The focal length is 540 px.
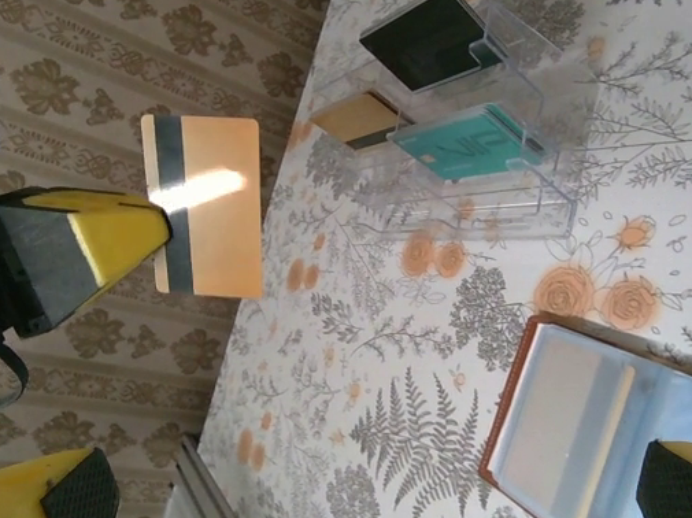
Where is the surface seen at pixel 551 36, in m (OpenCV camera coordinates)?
(0.145, -0.157, 0.370)

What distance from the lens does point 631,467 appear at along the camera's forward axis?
0.24m

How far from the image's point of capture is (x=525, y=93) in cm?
29.1

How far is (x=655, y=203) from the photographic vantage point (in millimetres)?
272

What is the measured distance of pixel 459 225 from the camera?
39.9cm

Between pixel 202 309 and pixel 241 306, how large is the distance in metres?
0.09

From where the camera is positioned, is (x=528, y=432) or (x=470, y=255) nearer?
(x=528, y=432)

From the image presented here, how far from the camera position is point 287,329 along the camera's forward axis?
0.60 m

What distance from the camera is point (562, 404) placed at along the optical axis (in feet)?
0.90

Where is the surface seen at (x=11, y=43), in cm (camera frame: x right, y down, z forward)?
(-38.9, -25.1, 64.0)

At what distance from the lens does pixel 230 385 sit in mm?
690

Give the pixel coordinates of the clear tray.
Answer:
[533, 206]

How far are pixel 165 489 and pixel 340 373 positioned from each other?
46.1 cm

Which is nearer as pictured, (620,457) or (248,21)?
(620,457)

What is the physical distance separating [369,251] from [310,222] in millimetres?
139

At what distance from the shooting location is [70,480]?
82mm

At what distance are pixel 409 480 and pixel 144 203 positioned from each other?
0.26 m

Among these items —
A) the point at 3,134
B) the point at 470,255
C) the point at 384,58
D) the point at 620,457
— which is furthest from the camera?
the point at 3,134
